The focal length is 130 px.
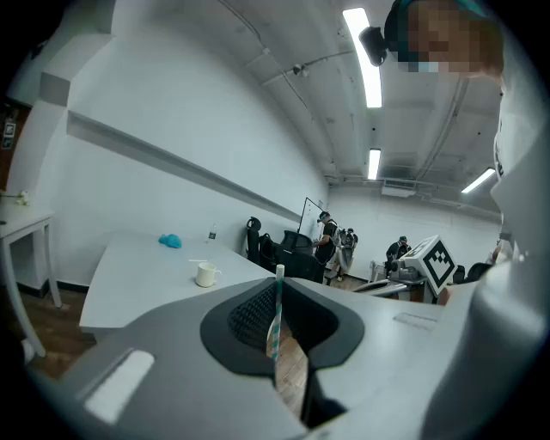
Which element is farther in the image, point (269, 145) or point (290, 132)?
point (290, 132)

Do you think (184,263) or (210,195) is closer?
(184,263)

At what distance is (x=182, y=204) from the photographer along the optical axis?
1169mm

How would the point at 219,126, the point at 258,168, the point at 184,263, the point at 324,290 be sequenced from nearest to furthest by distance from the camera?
the point at 324,290
the point at 184,263
the point at 219,126
the point at 258,168

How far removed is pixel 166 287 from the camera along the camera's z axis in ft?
1.279

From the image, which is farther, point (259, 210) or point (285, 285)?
point (259, 210)

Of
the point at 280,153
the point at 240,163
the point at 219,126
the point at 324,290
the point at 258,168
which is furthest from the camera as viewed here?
the point at 280,153

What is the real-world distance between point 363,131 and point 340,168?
1.692 meters

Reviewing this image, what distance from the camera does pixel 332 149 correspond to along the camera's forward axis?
9.534ft

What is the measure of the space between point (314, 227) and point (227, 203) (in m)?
1.925

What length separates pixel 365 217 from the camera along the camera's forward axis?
4029 millimetres

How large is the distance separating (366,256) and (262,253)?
4004 mm

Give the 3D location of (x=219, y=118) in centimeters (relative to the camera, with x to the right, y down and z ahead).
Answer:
(-62.5, -111.8, 115.5)

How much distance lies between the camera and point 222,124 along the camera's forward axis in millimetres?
1201

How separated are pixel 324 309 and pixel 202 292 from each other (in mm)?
591

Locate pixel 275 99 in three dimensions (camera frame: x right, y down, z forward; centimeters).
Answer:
(-1.0, -206.5, 176.2)

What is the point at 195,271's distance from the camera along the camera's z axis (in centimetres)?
60.9

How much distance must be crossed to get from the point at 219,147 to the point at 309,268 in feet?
4.992

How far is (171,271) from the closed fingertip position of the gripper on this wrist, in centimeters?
69.6

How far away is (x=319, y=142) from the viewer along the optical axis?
2673 millimetres

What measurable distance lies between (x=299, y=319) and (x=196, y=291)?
1.853ft

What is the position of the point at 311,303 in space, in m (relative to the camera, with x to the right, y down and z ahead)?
(0.022, 0.054, 0.071)

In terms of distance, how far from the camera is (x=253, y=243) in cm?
164.7

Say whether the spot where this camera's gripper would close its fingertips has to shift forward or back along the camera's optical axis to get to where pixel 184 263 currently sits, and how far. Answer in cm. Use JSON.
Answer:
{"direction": "forward", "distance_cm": 54.0}

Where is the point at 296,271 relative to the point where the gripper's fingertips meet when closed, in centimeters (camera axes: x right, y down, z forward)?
(18.1, 42.2, 100.5)

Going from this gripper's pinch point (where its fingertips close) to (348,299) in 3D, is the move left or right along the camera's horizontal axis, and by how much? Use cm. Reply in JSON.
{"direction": "right", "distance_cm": 3.5}

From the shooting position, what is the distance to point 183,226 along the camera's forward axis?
47.48 inches
